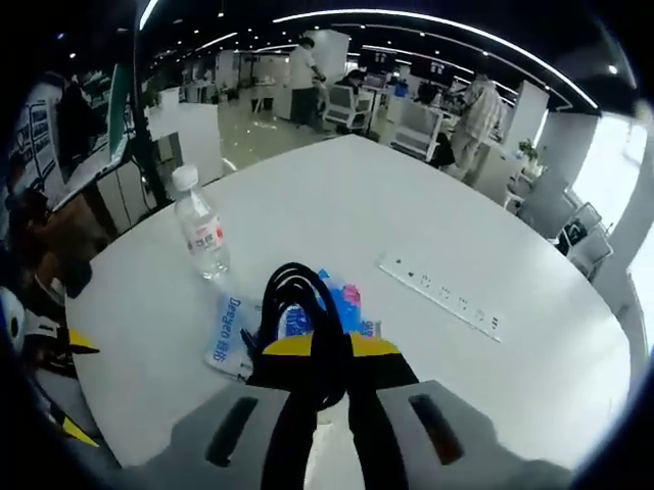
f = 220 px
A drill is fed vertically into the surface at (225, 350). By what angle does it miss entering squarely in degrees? 12 deg
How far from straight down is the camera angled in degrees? 44 deg
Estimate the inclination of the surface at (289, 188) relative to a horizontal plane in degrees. 0 deg
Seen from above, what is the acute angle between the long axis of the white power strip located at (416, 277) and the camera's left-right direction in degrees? 38 deg
